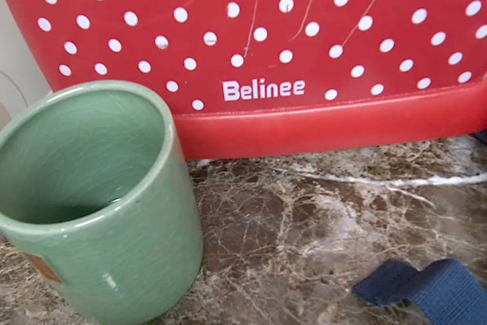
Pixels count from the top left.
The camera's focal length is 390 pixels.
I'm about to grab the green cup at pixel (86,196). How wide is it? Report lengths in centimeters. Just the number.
6.9
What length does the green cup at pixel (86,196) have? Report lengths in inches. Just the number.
4.2
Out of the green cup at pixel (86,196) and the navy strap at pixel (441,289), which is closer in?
navy strap
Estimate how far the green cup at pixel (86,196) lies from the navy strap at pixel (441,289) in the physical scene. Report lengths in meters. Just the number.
0.180
